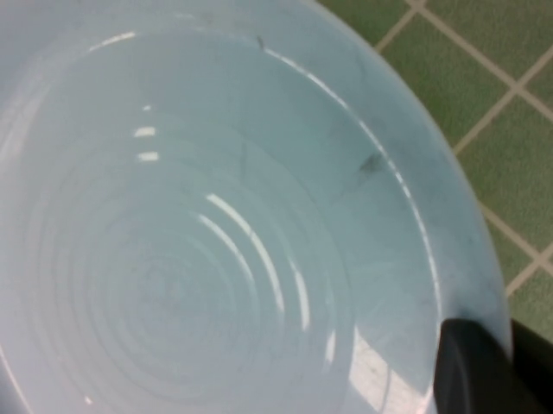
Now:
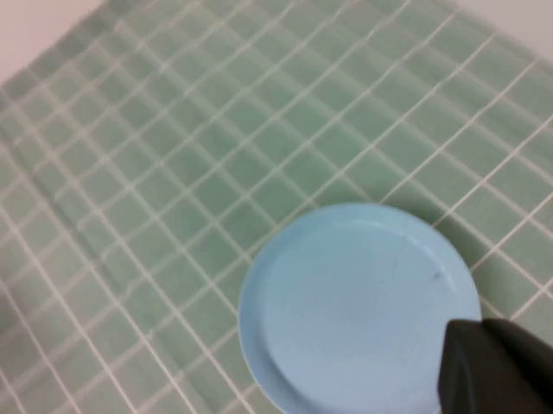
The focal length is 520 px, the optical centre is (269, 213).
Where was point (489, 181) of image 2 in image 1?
out of view
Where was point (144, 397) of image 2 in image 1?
out of view
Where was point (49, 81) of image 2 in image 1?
out of view
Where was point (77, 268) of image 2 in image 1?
out of view
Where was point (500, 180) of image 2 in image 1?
out of view
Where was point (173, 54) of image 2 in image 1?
out of view
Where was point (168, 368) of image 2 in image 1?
out of view
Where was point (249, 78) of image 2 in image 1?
out of view
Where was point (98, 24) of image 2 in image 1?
out of view
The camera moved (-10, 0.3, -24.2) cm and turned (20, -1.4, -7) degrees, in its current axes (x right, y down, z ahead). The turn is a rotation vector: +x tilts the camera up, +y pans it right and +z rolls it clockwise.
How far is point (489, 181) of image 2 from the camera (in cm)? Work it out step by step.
Same point in image 1: out of view, so can't triangulate
Depth by eye ~ 46.3 cm
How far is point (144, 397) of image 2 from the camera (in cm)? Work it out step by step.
Same point in image 1: out of view, so can't triangulate
Depth by eye ~ 45.8 cm
